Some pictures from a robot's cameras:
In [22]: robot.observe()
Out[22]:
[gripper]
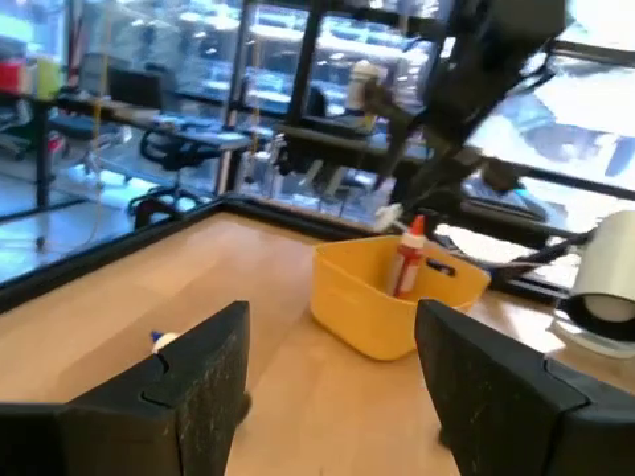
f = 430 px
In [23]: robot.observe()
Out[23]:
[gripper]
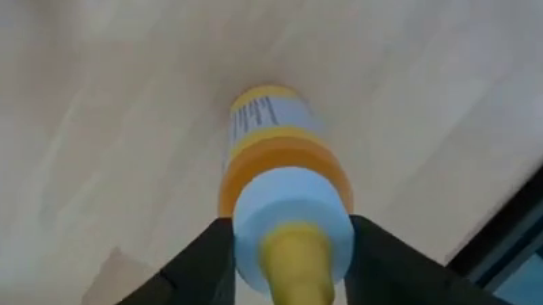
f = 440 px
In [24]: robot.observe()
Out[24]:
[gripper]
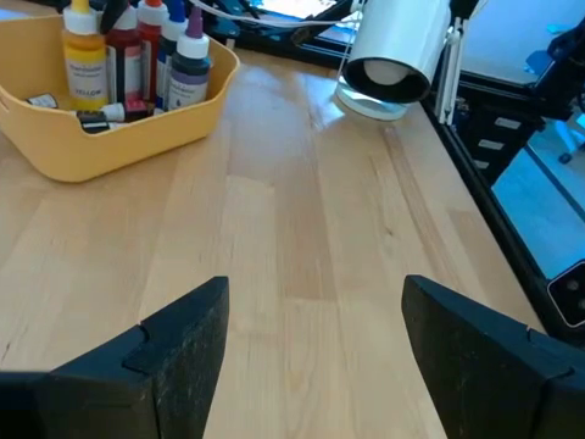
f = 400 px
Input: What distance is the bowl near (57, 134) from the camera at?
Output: 26.5 centimetres
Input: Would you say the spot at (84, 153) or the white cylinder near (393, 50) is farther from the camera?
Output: The white cylinder near (393, 50)
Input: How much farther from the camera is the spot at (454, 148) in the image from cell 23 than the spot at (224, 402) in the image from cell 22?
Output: 12.8 centimetres
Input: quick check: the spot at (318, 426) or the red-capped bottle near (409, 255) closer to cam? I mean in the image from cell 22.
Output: The spot at (318, 426)
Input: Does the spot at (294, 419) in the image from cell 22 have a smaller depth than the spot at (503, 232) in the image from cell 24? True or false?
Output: True
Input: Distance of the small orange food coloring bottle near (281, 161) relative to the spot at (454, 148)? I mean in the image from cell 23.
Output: 12.8 centimetres
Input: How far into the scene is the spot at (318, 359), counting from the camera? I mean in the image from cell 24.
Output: 25.9 centimetres
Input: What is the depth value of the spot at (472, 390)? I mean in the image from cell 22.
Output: 7.9 centimetres
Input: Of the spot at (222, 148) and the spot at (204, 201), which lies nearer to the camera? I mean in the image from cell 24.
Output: The spot at (204, 201)
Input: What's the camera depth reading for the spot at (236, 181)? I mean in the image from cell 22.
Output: 224.9 centimetres
